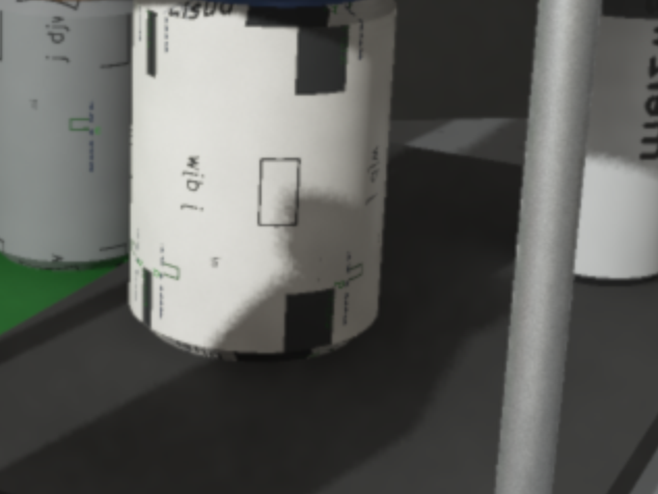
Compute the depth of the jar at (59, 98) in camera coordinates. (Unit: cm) 58.6 cm or so.
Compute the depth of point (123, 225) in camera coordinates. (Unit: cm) 61.3 cm or so.
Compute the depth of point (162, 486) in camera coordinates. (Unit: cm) 43.3 cm or so.
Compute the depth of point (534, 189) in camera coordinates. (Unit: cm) 33.2 cm or so.
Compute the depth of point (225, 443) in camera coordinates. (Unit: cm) 45.9 cm or so.
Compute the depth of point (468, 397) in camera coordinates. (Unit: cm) 49.6 cm or so.
